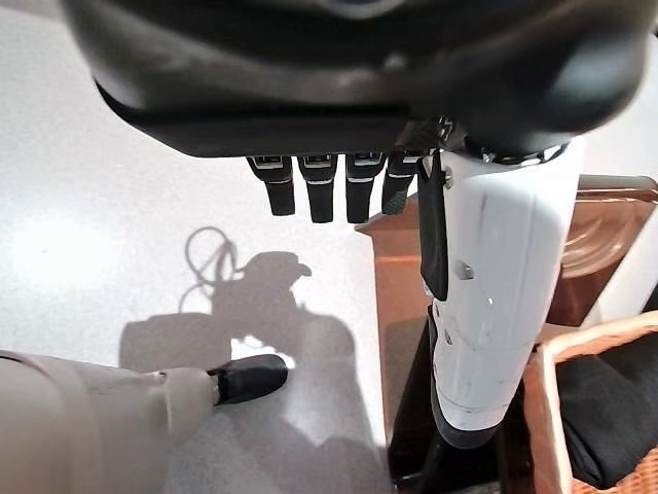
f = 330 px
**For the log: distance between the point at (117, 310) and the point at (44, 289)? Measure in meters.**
0.109m.

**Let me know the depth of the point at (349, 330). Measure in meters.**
0.589m.

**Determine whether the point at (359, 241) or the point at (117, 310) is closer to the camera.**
The point at (117, 310).

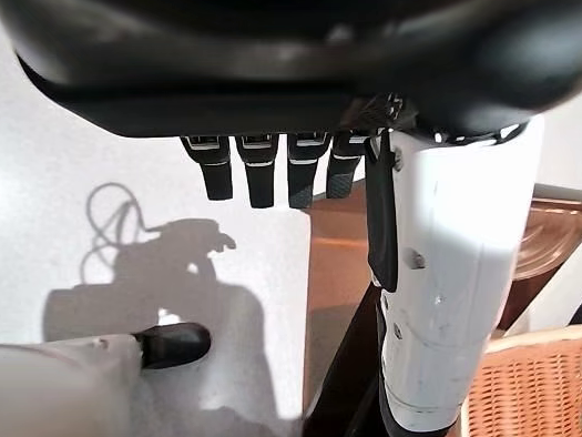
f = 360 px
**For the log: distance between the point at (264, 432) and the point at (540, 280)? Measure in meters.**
0.489m.

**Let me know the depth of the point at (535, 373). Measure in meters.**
0.348m.

